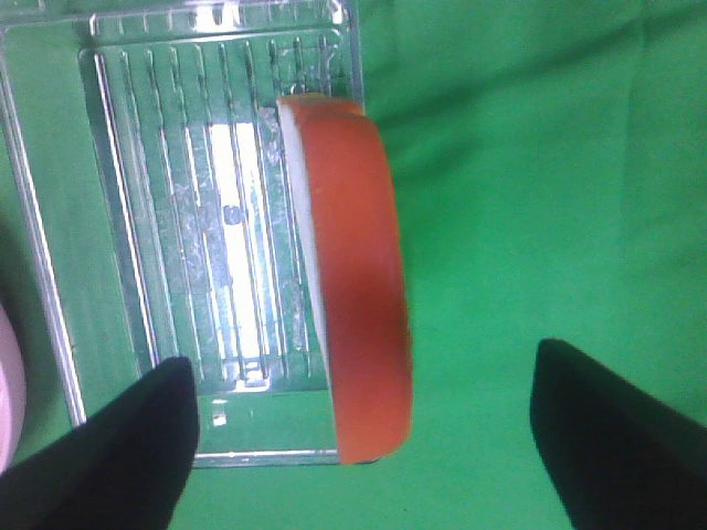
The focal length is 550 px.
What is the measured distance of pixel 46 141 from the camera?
0.26 meters

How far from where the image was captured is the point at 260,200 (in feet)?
0.86

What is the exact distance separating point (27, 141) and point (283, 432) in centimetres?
18.9

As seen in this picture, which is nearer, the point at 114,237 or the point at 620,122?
the point at 620,122

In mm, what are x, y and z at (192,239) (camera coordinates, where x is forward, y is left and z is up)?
(267, 78, 3)

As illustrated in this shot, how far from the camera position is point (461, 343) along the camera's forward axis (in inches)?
10.77

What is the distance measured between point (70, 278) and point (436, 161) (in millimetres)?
188

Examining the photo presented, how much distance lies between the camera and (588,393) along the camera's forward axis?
9.5 cm

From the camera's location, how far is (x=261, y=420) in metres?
0.29

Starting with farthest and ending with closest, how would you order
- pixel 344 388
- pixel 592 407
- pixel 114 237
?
pixel 114 237, pixel 344 388, pixel 592 407

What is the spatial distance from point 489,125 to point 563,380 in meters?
0.17

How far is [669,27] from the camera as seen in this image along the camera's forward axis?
0.772 ft

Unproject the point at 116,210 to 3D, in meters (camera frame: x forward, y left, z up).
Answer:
(0.265, 0.113, 0.017)

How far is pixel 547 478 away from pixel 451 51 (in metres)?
0.22

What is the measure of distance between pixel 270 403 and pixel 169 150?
136 millimetres

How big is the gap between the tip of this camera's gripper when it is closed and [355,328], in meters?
0.01

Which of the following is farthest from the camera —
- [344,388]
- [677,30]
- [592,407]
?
[677,30]

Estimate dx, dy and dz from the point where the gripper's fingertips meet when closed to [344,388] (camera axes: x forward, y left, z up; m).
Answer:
(0.012, 0.002, -0.003)

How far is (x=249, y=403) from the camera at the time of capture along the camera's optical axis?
0.29 m

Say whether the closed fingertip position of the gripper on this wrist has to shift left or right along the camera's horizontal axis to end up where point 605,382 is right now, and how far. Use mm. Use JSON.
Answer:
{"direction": "right", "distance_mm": 44}

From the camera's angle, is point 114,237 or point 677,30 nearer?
point 677,30

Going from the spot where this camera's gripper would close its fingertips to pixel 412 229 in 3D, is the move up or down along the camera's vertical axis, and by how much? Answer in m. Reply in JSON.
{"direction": "up", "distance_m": 0.039}

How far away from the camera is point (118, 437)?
0.09m

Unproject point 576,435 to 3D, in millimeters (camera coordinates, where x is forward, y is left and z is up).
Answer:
(99, -40, -34)

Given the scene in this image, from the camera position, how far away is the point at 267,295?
0.27 meters

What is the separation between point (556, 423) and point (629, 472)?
2.4 cm

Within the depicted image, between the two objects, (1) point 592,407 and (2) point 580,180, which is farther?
(2) point 580,180
